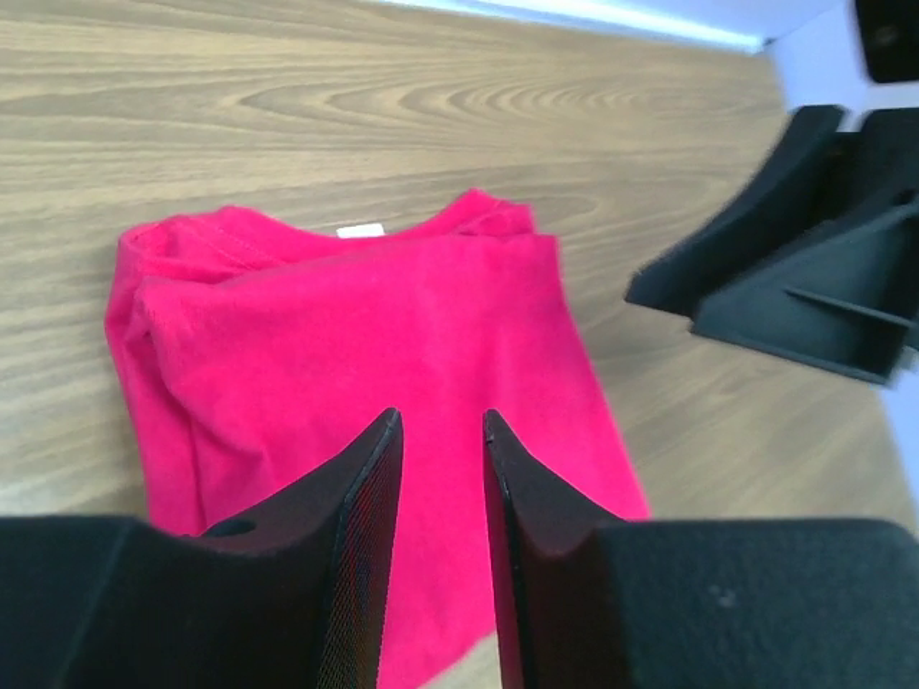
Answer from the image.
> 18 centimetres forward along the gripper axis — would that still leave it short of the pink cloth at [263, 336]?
nope
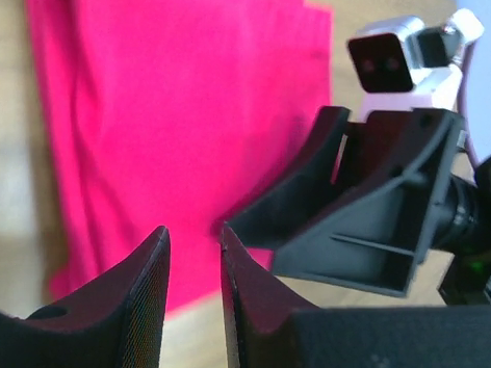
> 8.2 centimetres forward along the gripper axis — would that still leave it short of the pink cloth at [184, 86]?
yep
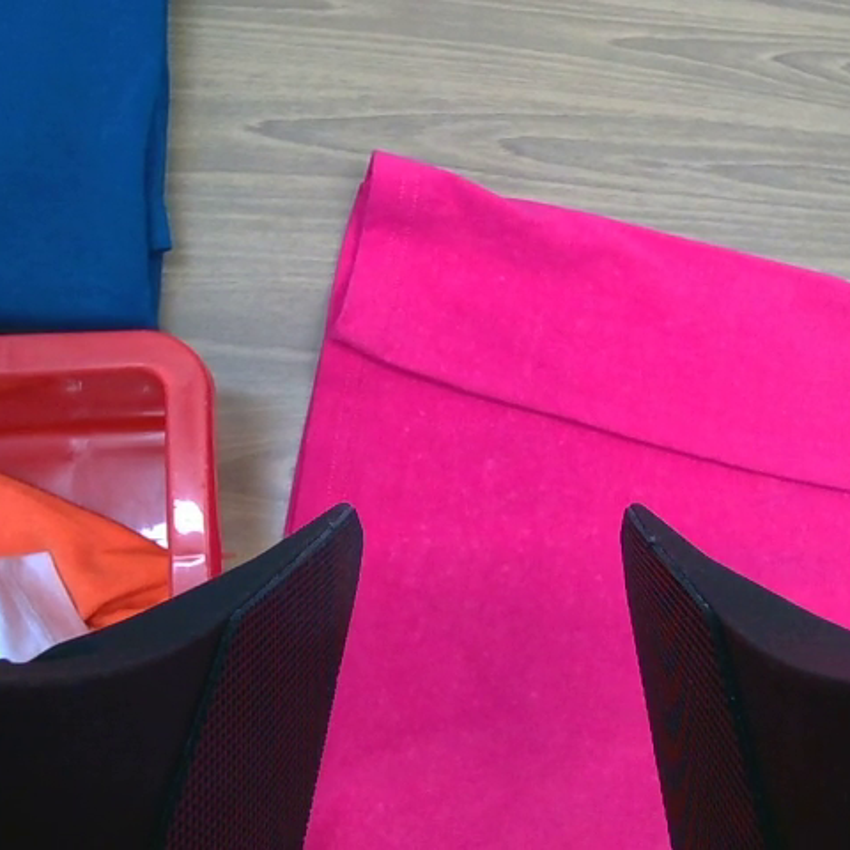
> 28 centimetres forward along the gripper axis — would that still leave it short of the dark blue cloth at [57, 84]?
nope
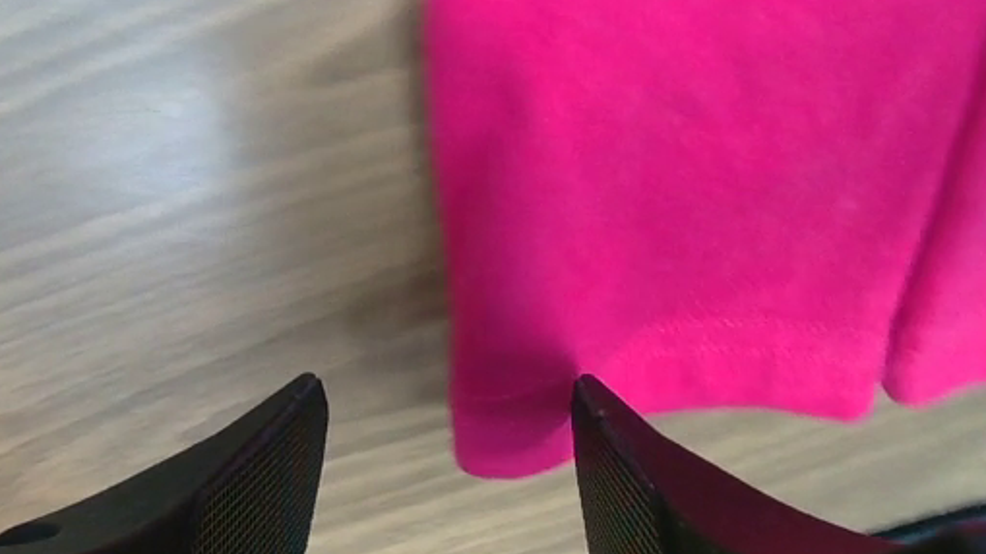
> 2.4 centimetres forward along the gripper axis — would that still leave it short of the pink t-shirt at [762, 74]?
yep
